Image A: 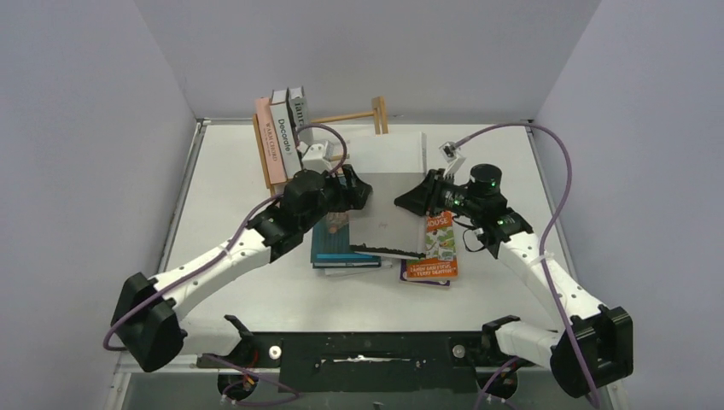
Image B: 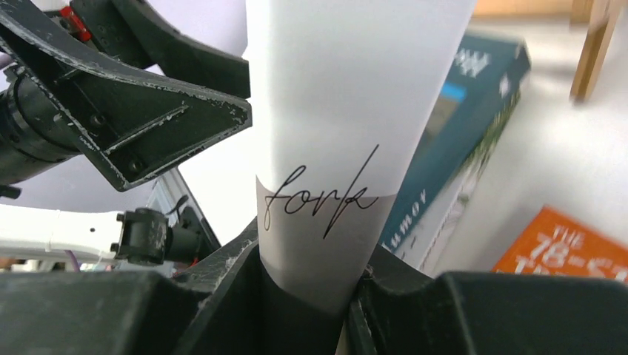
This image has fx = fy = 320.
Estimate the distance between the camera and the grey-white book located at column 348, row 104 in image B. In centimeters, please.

6.3

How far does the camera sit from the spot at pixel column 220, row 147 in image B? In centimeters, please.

67.4

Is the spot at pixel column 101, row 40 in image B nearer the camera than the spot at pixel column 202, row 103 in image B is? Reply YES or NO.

NO.

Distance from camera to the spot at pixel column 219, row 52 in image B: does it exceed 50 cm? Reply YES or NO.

NO.

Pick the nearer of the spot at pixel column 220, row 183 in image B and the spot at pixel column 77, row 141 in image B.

spot at pixel column 77, row 141 in image B

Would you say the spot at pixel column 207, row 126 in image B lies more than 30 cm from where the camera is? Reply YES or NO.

NO.

